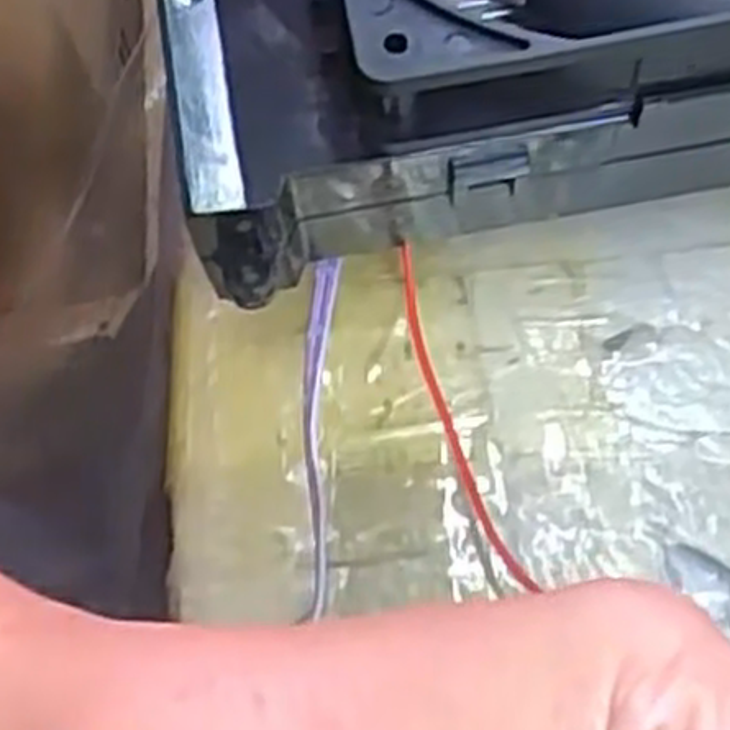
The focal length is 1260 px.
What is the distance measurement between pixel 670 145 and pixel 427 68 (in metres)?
0.059

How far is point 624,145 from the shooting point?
0.238 meters

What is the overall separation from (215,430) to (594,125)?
4.05 inches

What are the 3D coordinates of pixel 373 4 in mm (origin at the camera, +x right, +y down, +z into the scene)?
(1, -63, 216)

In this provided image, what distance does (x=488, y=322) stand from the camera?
275 millimetres

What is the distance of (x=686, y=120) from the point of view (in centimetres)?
23.4

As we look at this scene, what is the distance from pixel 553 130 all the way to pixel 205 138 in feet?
0.212

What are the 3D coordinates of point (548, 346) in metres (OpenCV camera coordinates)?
(0.039, -0.004, 0.270)

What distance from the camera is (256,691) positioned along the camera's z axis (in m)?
0.153

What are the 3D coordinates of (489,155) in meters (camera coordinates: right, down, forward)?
(0.023, -0.039, 0.234)

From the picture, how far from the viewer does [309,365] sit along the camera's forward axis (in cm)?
26.8

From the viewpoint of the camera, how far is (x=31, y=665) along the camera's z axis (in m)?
0.165

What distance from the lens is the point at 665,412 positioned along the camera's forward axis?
0.860 ft

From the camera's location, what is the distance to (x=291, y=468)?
0.866 ft

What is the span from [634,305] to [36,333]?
524mm

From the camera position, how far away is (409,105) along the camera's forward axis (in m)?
0.217
